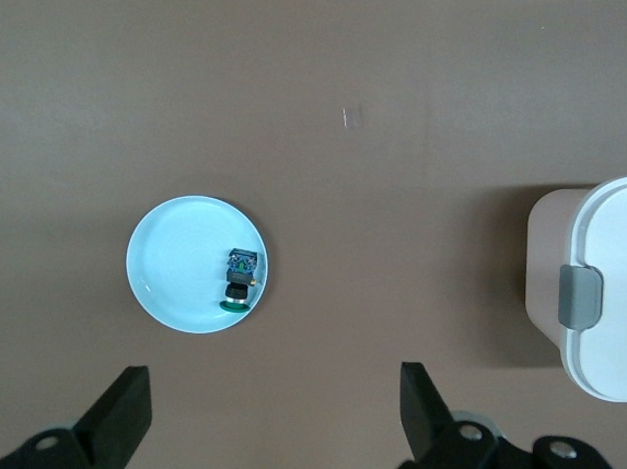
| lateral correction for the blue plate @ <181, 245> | Left |
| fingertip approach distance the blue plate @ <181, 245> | 399 mm |
